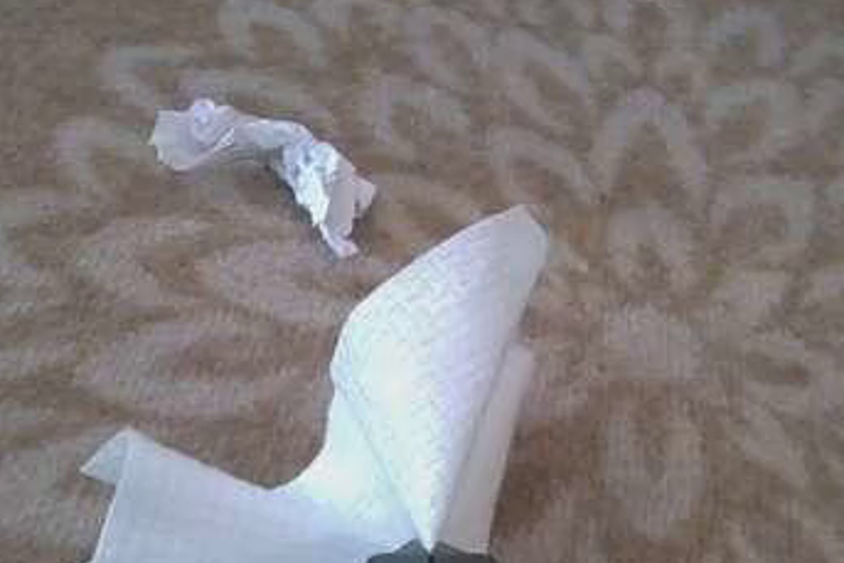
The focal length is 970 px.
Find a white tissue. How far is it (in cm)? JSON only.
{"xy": [212, 133], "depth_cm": 32.7}
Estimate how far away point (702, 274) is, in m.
0.32
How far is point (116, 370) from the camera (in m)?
0.28
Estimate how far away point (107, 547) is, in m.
0.24
